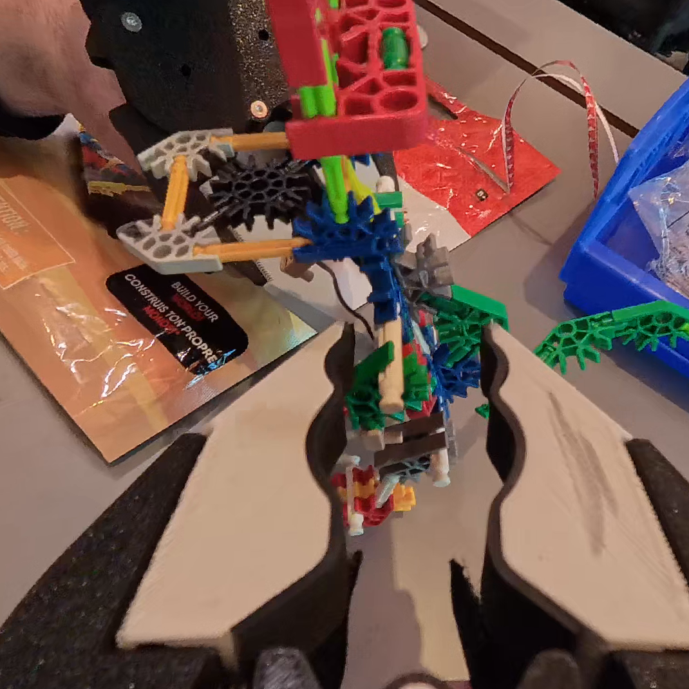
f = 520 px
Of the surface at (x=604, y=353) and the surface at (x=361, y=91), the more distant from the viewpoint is the surface at (x=604, y=353).
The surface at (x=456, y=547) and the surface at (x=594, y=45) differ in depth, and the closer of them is the surface at (x=456, y=547).
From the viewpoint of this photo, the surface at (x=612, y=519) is 7.1 centimetres away.
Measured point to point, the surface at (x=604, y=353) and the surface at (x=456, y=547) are 15.7 centimetres apart.
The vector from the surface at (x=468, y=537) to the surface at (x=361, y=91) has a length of 19.1 centimetres.
